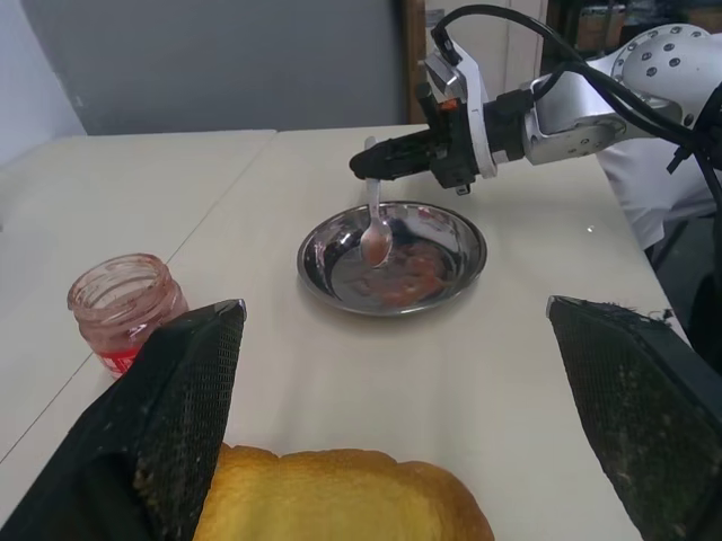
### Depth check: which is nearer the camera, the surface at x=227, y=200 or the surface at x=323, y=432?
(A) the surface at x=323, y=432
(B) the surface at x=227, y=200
A

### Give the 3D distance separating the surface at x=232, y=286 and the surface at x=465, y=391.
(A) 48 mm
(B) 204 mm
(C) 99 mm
B

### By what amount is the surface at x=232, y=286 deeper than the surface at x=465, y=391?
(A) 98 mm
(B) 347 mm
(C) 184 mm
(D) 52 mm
A

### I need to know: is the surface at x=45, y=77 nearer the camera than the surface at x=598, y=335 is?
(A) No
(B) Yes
A

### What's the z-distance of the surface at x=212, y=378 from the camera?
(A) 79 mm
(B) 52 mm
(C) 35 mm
A

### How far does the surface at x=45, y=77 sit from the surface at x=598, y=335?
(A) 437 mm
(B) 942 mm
B

